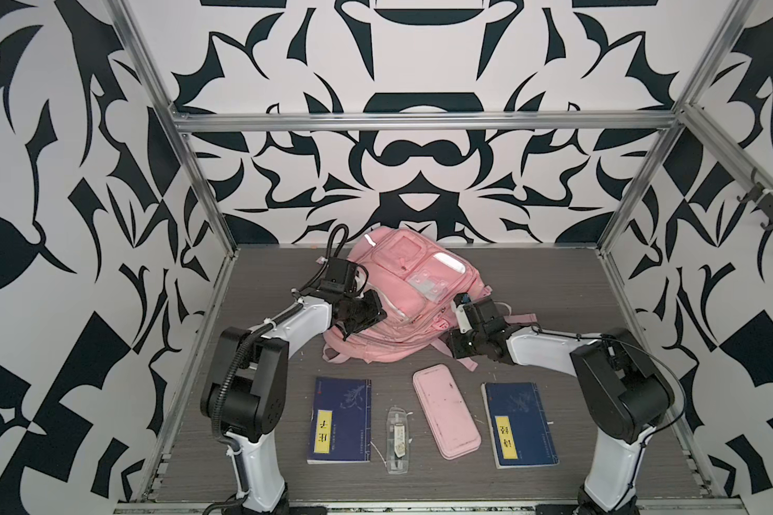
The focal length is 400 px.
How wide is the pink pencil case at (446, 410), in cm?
9.2
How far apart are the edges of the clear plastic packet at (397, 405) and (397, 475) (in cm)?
14.3
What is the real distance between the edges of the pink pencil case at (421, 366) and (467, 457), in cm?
22.1
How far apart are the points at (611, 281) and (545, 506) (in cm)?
71.8
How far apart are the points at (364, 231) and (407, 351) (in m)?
0.453
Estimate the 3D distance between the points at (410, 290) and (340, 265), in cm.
31.7
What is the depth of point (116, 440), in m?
0.792
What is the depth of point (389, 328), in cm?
97.6
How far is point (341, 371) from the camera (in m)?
0.972
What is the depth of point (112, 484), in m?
0.769
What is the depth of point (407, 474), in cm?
81.7
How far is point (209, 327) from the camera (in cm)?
108.7
